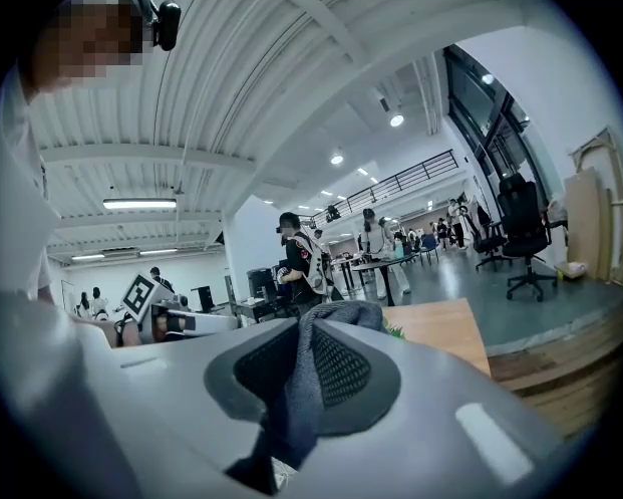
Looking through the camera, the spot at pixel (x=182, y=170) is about 1.40 meters away.
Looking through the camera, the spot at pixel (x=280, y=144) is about 1.60 meters away.
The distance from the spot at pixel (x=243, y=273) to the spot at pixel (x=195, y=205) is 1.85 meters.
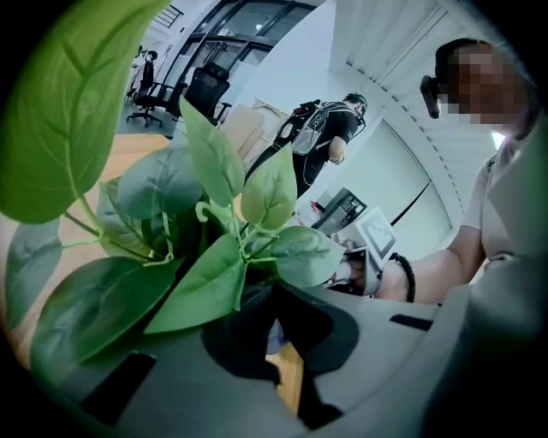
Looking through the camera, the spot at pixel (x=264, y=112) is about 1.95 meters away.
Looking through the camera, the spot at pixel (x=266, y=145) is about 2.07 meters away.
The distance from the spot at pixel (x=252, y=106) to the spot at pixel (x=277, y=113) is 0.54 meters.
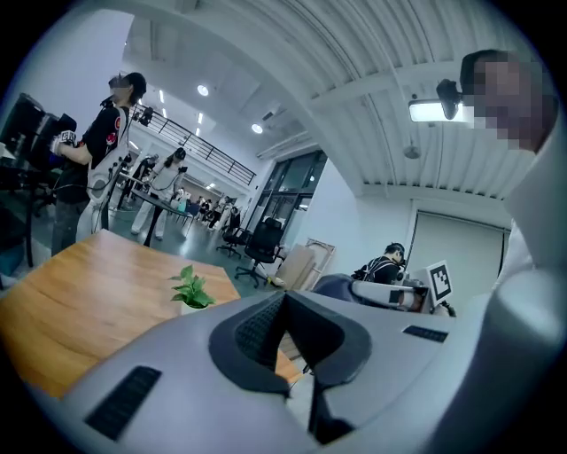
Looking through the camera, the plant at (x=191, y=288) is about 0.43 meters away.
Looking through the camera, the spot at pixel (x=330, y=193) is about 3.28 meters away.
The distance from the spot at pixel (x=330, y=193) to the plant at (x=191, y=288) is 3.44 meters.
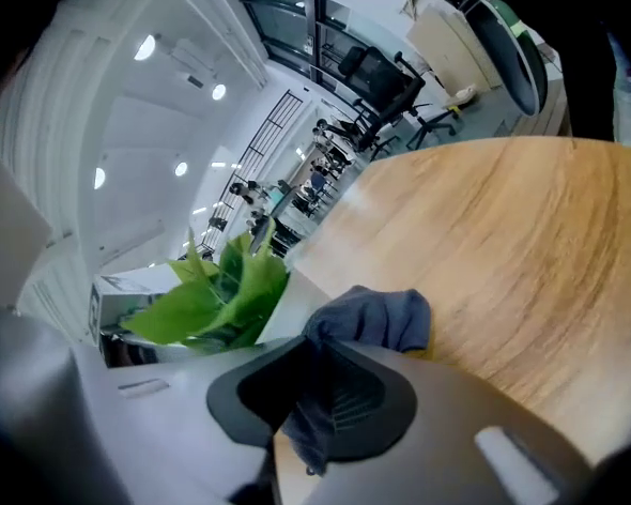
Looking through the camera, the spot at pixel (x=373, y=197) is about 0.36 meters away.
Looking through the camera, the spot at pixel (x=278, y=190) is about 1.41 meters away.
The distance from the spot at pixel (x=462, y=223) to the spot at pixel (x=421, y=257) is 0.05 meters.
